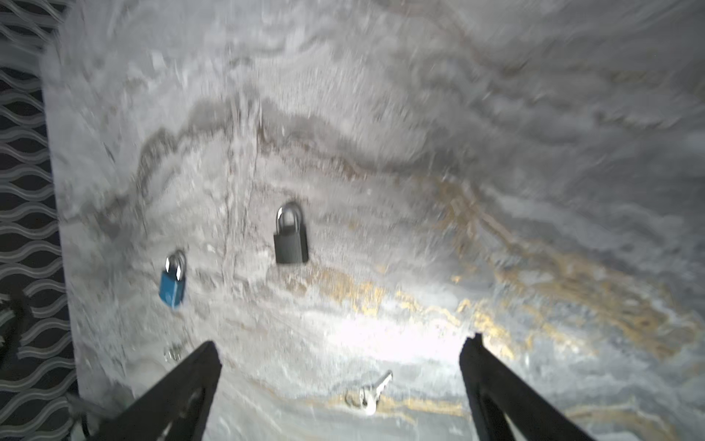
- the black padlock located at (290, 237) tip-to-tip length: 5.3 centimeters
- the black padlock located at (290, 237) width: 3.0 centimeters
- depth at the black padlock located at (290, 237): 22.0 centimeters
- camera range to the blue padlock located at (172, 283): 30.8 centimeters
